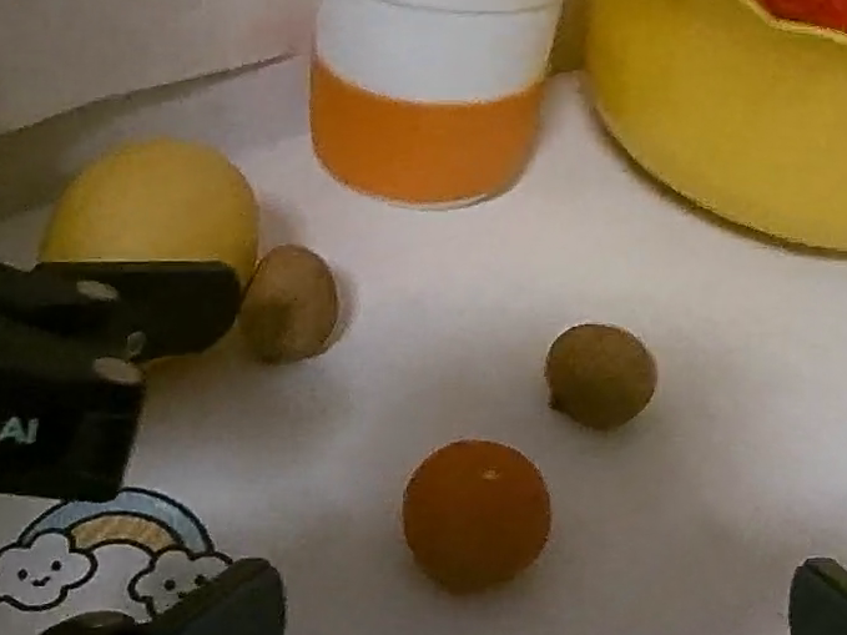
Should someone behind the camera, looking the same way, grab the yellow fruit near [150, 201] with their left or right hand to avoid reaching across their body?
Answer:
left
Reading the picture as a north-up map, is the yellow fruit near [150, 201] further south than the small orange fruit near [475, 499]?
Answer:
no
Trimming a strip off just one side edge, which side, left or right, would you crop to cut out the small orange fruit near [475, 499] but keep the yellow fruit near [150, 201]?
Answer:
right
